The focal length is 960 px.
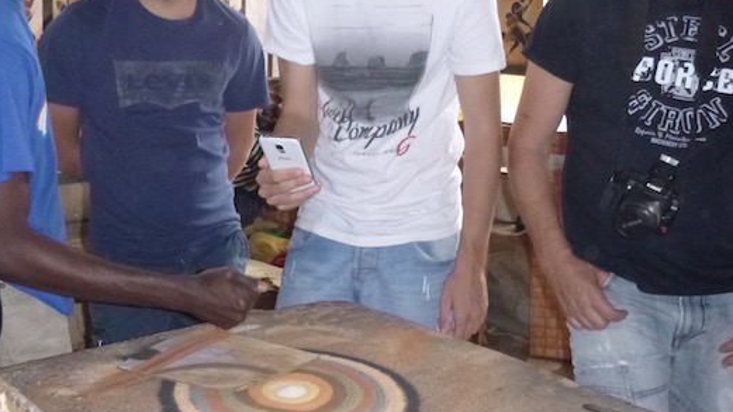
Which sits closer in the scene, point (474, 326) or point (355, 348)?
point (355, 348)

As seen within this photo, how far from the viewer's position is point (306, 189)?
2.23m

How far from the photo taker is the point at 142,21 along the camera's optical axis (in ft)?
8.11

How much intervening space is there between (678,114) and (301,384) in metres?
1.05

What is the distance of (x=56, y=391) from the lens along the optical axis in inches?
65.0

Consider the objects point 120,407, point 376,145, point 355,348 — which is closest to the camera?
point 120,407

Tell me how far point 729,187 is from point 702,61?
0.94 ft

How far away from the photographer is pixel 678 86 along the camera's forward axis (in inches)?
85.4

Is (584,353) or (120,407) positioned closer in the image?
(120,407)

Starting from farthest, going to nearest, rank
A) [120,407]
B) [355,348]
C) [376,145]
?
1. [376,145]
2. [355,348]
3. [120,407]

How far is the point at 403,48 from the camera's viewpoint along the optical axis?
2327 millimetres

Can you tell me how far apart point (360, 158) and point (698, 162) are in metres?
0.75

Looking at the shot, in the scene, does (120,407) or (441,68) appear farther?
(441,68)

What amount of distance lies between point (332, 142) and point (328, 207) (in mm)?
162

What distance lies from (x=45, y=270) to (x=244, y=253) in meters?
1.05

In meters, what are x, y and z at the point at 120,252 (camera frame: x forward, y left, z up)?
(2.49, 0.65, -0.12)

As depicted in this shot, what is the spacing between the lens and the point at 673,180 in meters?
2.16

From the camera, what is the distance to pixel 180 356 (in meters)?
1.83

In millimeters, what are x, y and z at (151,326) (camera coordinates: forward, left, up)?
(2523, 577, -325)

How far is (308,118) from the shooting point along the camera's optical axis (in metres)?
2.39

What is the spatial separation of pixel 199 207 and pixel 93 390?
0.93m

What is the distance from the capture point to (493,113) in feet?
7.92

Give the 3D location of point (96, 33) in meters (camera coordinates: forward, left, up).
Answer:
(2.45, 0.70, 0.45)
